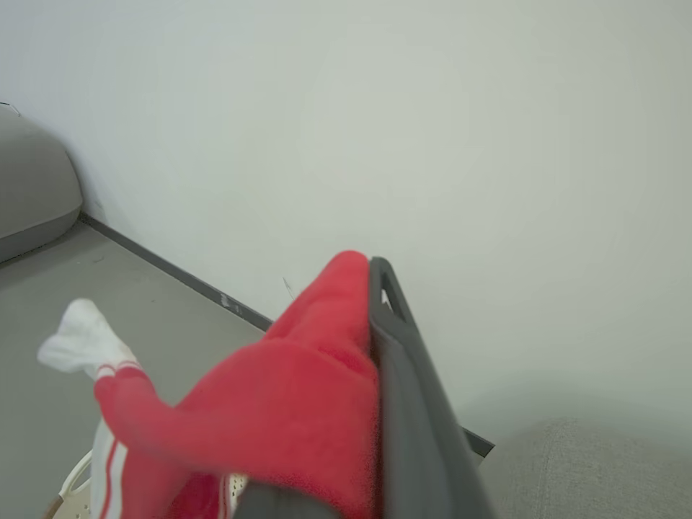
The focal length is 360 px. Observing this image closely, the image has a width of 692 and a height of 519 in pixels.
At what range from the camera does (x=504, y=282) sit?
0.464 meters

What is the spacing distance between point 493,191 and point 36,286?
3.441ft

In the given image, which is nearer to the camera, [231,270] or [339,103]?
[339,103]

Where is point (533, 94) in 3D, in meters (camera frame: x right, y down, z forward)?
(0.189, -0.165, 0.354)

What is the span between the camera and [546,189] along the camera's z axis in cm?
38.7

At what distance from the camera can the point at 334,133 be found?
0.512 m

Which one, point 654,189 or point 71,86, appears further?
point 71,86

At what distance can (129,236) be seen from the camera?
3.443 ft

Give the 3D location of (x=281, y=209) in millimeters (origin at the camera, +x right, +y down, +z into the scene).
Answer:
(-114, -90, 644)

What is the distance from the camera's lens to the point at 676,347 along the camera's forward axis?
38.1 cm

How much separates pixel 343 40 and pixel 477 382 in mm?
528

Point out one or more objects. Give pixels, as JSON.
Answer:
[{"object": "red cloth", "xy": [290, 403]}]

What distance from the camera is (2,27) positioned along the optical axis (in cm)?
85.8

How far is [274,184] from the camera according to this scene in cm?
62.6

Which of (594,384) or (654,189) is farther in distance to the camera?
(594,384)

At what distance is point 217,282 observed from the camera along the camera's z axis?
888mm

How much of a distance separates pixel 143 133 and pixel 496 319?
0.807 meters

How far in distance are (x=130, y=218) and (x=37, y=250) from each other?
269 mm
